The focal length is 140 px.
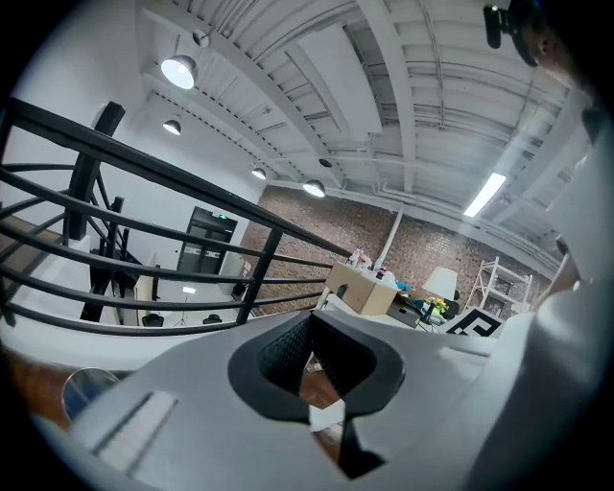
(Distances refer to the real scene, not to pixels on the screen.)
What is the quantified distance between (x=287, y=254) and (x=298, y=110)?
4.022 metres

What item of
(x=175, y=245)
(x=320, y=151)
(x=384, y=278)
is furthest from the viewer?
(x=175, y=245)

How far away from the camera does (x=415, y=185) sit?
2772 mm

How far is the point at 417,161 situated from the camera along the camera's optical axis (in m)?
2.089

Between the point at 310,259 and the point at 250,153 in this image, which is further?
the point at 250,153

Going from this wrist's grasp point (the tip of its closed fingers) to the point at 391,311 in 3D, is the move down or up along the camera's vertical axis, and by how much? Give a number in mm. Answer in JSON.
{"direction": "down", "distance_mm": 287}

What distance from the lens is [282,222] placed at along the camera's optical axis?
0.825m

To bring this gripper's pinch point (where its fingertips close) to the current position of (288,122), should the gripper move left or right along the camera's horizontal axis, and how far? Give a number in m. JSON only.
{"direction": "left", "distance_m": 0.365}

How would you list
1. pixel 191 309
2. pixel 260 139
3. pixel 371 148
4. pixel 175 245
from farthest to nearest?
pixel 175 245
pixel 260 139
pixel 371 148
pixel 191 309

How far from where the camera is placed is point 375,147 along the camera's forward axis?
2321 mm

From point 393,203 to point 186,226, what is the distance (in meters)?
6.913

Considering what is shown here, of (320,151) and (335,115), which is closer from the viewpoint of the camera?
(335,115)

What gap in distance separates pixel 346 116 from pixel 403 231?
2731 millimetres

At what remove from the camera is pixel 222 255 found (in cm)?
627.3

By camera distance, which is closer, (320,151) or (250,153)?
(320,151)

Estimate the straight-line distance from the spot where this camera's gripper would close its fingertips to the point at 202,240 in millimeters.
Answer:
634

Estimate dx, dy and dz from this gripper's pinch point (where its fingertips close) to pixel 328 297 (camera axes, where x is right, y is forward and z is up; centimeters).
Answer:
(8.3, 49.6, -19.3)

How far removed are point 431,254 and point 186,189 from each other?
3900 millimetres

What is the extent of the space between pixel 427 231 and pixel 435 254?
55.3 centimetres

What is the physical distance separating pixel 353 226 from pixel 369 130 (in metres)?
2.467

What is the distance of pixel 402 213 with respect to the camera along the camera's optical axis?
9.950ft

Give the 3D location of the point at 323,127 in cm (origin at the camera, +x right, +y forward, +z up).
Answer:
(31.5, 240.1, 226.6)

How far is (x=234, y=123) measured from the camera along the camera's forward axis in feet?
9.519

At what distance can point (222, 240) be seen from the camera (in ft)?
19.660

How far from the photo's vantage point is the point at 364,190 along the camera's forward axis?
391.9 cm

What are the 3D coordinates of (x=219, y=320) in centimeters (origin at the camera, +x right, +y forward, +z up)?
(-236.0, 322.4, -211.3)

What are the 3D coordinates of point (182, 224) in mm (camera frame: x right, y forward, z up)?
(-4717, 4446, 640)
